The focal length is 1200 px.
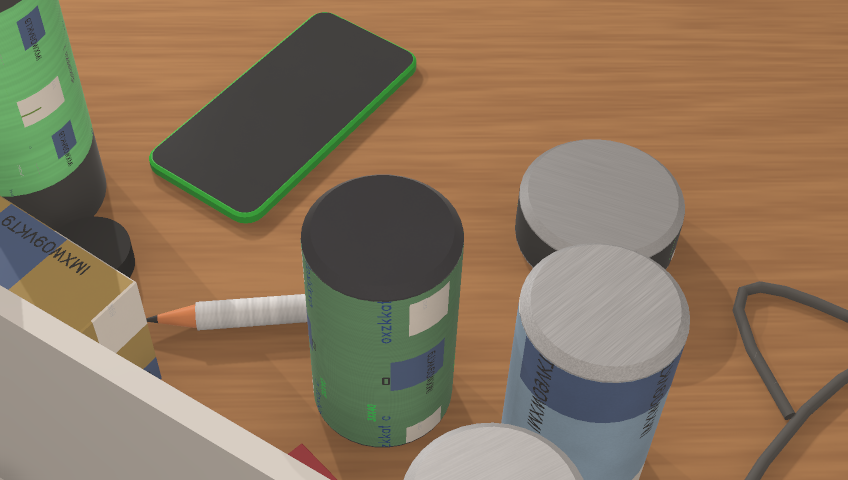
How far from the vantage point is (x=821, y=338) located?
603mm

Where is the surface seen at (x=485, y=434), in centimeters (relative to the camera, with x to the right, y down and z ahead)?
(2.2, 6.9, 42.4)

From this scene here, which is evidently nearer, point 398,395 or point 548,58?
point 398,395

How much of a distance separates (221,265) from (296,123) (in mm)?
102

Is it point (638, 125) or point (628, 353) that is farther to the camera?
point (638, 125)

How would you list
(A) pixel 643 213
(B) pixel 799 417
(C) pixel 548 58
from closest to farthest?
1. (B) pixel 799 417
2. (A) pixel 643 213
3. (C) pixel 548 58

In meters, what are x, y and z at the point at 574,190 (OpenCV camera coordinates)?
(0.077, -0.025, 0.615)

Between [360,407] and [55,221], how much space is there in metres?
0.204

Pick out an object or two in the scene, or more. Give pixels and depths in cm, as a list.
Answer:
- can [598,201]: 61.0 cm

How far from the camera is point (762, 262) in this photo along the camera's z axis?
0.633 m

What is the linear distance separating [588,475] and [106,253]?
26.8cm

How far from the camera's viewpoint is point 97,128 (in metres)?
0.683

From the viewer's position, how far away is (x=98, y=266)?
522mm

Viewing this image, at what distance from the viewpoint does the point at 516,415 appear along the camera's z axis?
499mm

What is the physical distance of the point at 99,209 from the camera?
2.115 feet

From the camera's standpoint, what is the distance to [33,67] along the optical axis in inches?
21.59

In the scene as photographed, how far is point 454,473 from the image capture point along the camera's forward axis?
16.28 inches

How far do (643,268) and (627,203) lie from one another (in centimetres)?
14.2
